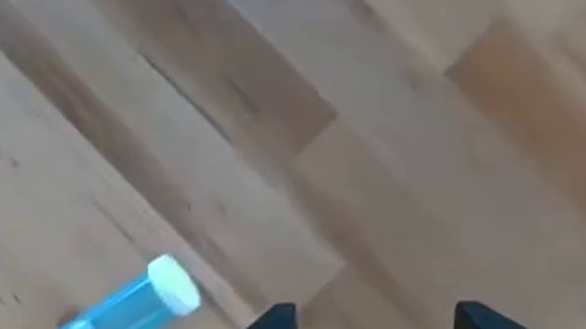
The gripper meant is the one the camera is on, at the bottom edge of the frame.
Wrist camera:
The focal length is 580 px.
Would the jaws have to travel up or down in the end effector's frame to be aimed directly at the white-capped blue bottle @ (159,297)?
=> down
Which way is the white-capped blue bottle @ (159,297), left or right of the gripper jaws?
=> left
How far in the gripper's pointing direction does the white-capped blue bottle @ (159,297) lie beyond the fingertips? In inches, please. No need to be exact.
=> 5 inches
